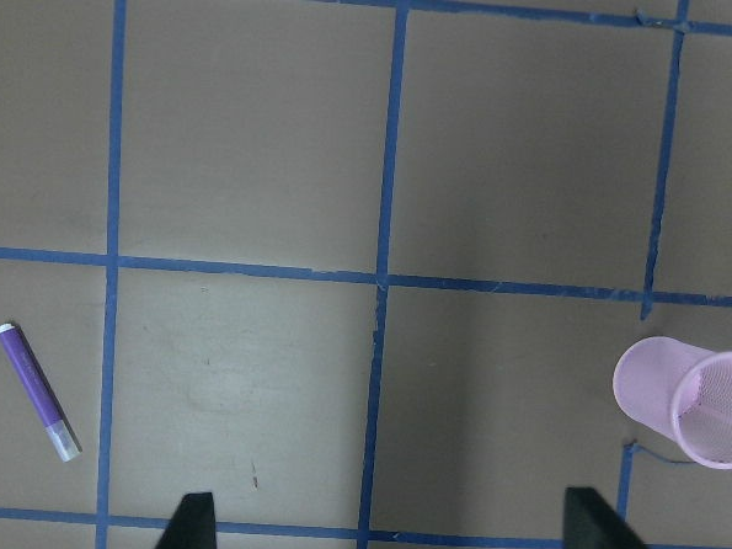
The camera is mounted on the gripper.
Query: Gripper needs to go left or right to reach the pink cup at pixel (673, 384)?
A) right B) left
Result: A
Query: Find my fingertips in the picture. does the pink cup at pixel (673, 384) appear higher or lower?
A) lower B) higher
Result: B
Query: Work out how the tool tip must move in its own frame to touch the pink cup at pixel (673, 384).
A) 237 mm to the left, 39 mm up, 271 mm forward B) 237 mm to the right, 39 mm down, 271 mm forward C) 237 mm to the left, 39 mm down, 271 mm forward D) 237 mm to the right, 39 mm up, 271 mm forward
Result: B
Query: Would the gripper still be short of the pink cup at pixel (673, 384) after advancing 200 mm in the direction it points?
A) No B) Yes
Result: B
